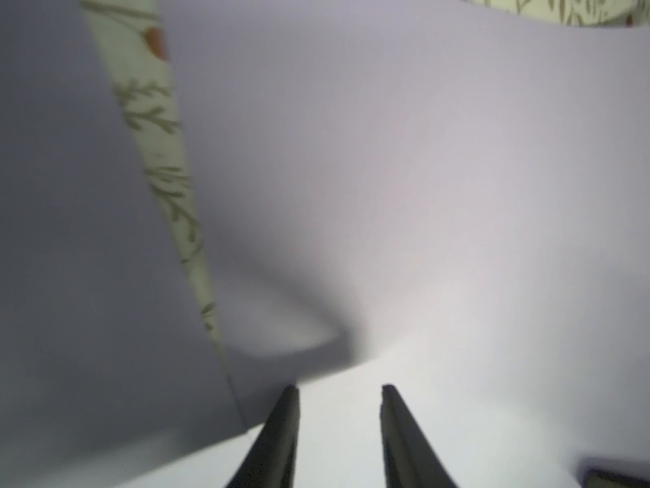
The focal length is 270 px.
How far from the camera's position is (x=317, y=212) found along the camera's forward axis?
0.09 metres

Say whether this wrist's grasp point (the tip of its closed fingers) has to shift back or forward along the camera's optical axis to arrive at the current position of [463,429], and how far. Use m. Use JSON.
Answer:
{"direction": "forward", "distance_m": 0.050}

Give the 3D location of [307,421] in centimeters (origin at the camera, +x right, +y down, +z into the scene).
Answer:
(-0.6, 6.3, 10.5)

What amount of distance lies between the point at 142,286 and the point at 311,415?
0.242 feet

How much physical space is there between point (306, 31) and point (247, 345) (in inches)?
3.40

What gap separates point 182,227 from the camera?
7.3 cm

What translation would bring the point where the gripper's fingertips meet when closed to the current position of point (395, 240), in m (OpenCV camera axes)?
(0.022, -0.051, 0.004)

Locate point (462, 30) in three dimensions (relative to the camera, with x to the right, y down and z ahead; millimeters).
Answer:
(46, -66, 88)

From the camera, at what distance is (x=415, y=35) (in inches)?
3.25

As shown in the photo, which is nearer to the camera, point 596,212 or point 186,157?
point 186,157

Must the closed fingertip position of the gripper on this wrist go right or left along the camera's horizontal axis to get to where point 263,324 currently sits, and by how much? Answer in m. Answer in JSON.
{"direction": "left", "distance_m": 0.024}

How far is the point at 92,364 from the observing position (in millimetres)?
73

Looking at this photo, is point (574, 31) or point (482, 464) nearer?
point (574, 31)

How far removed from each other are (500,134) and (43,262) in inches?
5.77

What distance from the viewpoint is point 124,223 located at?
68 millimetres

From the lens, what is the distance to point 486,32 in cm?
9.2

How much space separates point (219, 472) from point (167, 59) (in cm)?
11.8

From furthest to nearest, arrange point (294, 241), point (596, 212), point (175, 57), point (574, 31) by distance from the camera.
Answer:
point (596, 212) → point (574, 31) → point (294, 241) → point (175, 57)

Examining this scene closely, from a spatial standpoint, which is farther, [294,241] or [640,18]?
[640,18]

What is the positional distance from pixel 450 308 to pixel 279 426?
0.08 m

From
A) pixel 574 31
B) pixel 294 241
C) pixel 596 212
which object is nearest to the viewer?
pixel 294 241

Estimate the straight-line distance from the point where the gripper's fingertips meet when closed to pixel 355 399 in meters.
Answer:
0.02

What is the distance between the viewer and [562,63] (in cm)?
11.0

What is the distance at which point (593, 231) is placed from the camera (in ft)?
0.49

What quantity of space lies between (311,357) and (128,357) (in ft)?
0.18

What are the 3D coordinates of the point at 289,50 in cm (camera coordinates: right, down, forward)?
(-0.9, -4.7, 7.2)

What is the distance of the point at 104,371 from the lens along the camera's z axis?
0.07m
